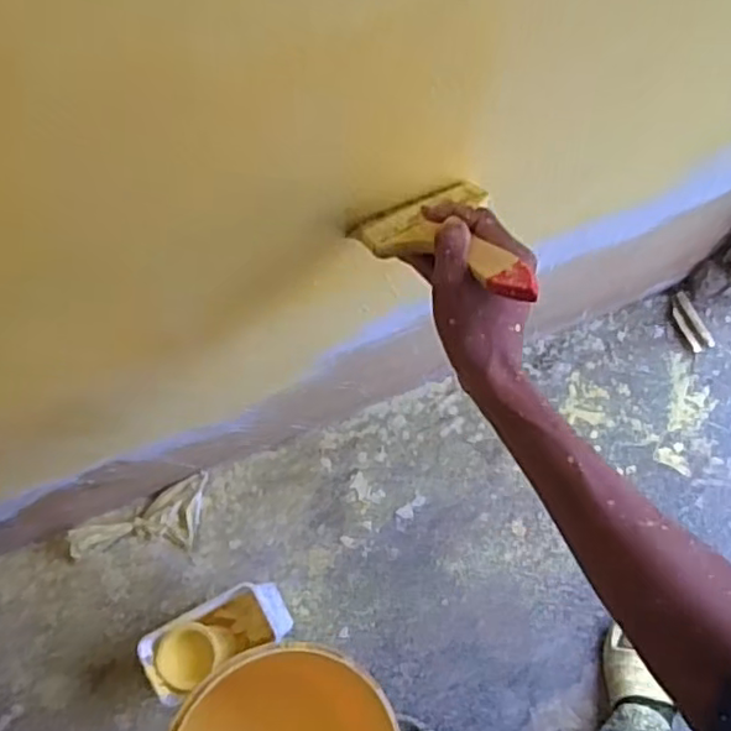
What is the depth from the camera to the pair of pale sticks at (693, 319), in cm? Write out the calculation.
Edge pixels: (672, 295), (706, 351)
Actual size across the view ≈ 10.9 cm
Size in pixels = √((706 − 672)² + (351 − 295)²) = 66 px
Focal length ≈ 750 px
Distance from the camera = focal length × actual size ÷ size in pixels = 750 × 10.9 ÷ 66 = 123.9 cm
